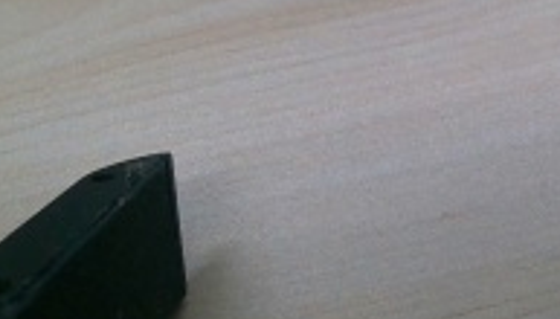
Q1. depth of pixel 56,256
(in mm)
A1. Depth: 71 millimeters.

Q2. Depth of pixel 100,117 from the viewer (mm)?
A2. It's roughly 127 millimeters from the lens.

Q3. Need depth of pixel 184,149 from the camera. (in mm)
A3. It's about 121 millimeters away.

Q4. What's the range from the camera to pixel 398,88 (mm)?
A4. The camera is 118 millimeters from pixel 398,88.

